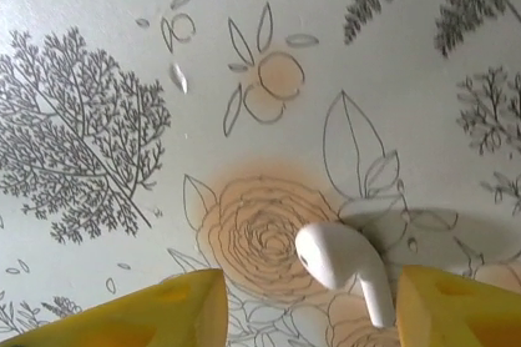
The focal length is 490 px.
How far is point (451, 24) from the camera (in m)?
0.095
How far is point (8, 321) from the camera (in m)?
0.159
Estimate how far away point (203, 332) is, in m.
0.075
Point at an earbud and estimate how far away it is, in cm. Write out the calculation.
Location: (334, 251)
Edge pixels: (335, 289), (374, 249)
Size in pixels = √((374 − 335)² + (289 − 249)²) = 56 px
Real size ≈ 1.3 cm
Distance = focal length × real size ÷ size in pixels = 490 × 1.3 ÷ 56 = 11.4 cm
